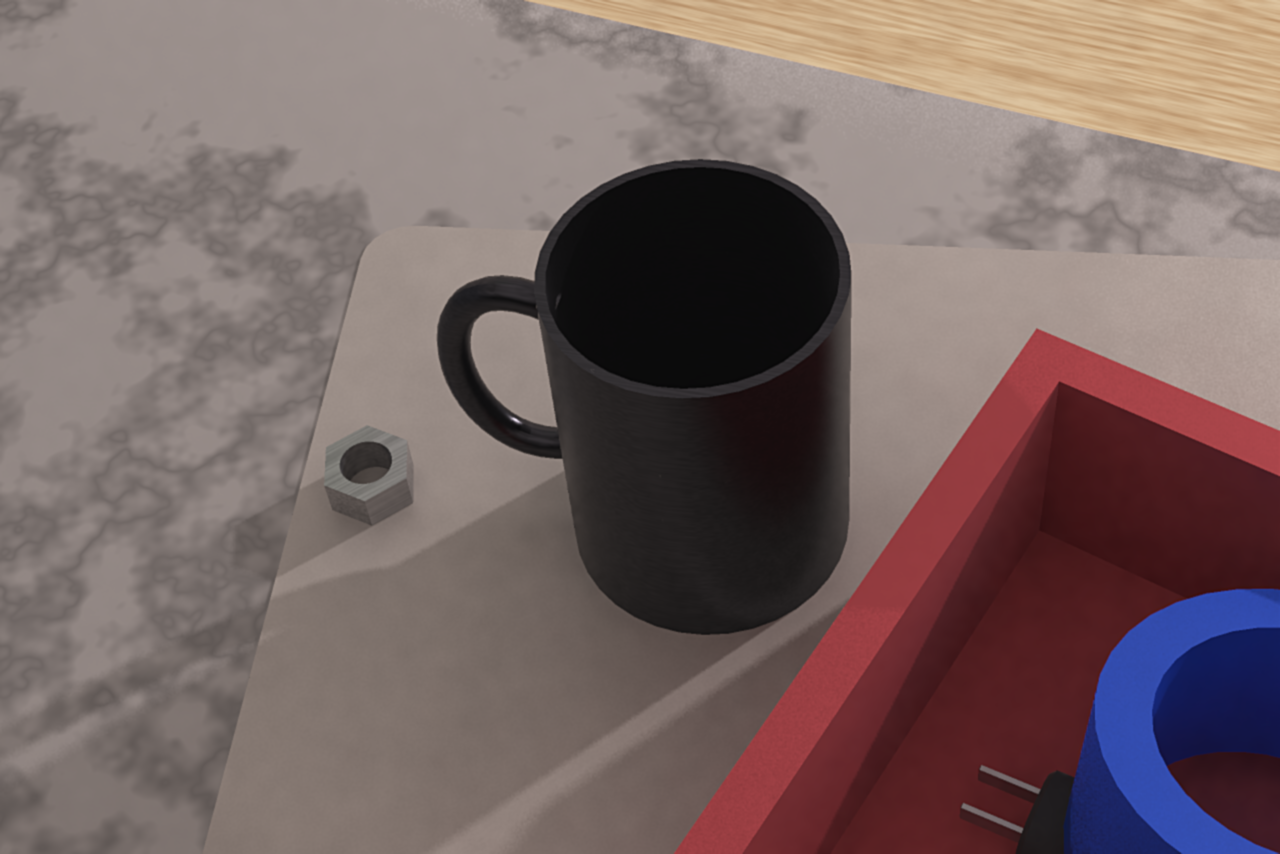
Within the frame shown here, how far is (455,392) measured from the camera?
2.054 feet

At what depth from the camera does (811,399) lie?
559mm

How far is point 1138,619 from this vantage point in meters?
0.62

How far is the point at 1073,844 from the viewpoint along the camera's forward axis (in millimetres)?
535

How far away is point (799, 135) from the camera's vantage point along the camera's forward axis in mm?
752

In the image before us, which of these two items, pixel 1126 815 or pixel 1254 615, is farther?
pixel 1254 615

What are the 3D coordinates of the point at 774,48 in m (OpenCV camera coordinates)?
(0.130, -0.367, 2.052)

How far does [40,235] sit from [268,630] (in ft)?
0.65

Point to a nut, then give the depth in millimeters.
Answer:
(360, 458), 670 millimeters

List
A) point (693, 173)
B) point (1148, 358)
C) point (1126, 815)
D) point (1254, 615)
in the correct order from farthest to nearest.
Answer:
point (1148, 358)
point (693, 173)
point (1254, 615)
point (1126, 815)

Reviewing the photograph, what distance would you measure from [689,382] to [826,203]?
10.6 centimetres

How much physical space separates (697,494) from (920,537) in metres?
0.06

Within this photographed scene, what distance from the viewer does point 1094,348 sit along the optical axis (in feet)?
2.24

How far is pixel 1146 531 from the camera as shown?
60.8cm

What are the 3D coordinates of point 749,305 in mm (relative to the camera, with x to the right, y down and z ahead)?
(33, -36, 630)

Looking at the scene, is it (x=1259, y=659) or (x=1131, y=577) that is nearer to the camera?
(x=1259, y=659)

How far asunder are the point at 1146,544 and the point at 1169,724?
0.242ft

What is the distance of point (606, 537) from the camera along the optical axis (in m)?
0.61
